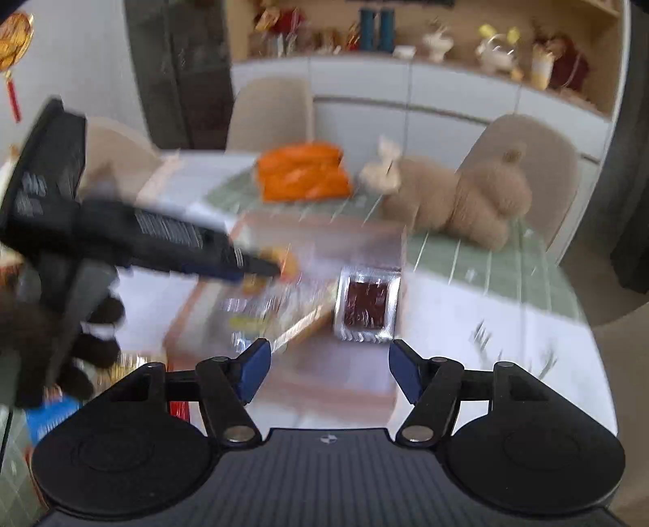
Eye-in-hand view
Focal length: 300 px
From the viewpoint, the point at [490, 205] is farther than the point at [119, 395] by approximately 294 millimeters.
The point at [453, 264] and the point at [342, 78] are 994 millimeters apart.
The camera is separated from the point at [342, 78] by 1006 millimeters.
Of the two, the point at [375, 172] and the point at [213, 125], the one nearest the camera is the point at [375, 172].
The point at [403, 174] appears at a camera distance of 373 millimeters.
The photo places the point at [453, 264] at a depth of 374 millimeters.
